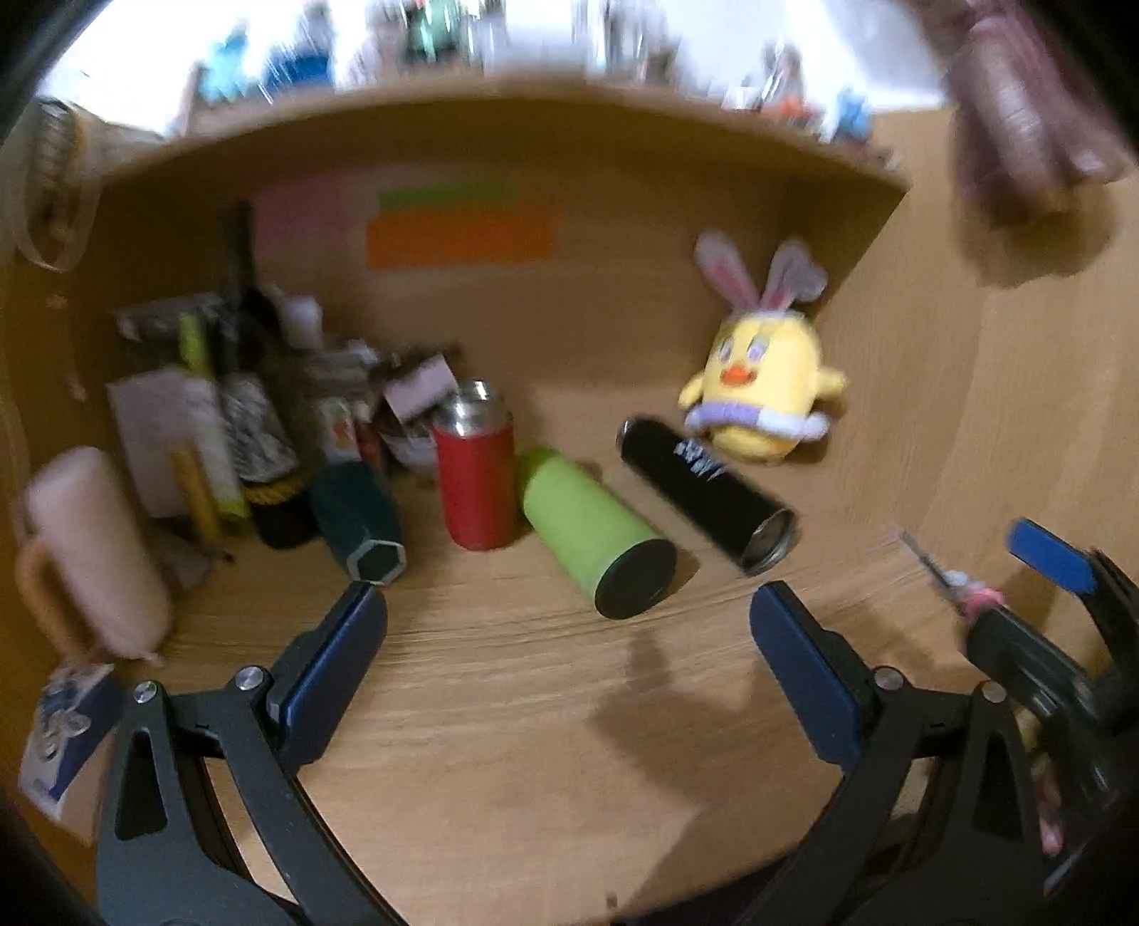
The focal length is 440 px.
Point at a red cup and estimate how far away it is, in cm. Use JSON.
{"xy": [475, 479], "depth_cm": 31.6}
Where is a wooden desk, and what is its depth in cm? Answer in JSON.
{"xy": [542, 712], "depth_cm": 22.3}
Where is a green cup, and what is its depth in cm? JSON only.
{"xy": [595, 527], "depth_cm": 28.8}
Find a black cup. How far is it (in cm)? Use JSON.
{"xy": [705, 491], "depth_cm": 34.6}
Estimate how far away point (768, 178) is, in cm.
41.4
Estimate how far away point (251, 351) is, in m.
0.257
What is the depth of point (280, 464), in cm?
29.8
